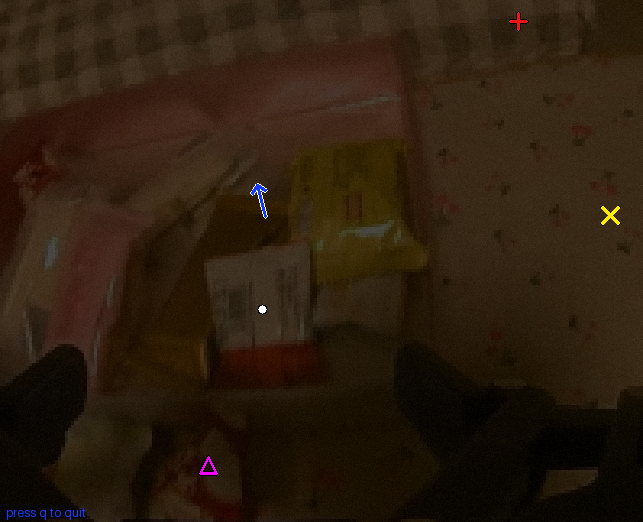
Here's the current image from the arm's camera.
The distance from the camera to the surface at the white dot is 257 millimeters.
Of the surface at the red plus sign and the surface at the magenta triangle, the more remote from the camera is the surface at the red plus sign.
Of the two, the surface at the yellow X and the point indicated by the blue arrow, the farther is the point indicated by the blue arrow.
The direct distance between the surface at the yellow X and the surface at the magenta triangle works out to 211 millimeters.
